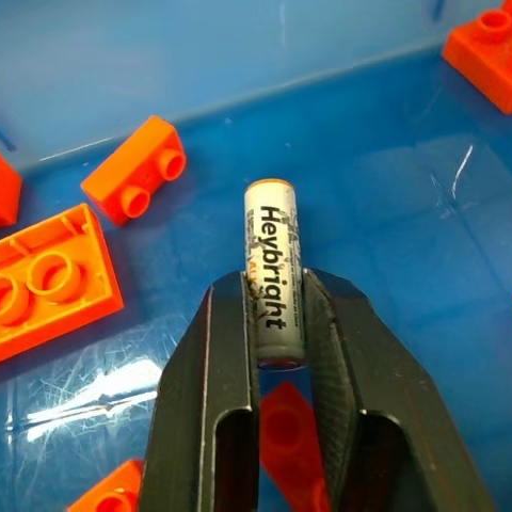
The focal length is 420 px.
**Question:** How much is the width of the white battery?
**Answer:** 1.3cm.

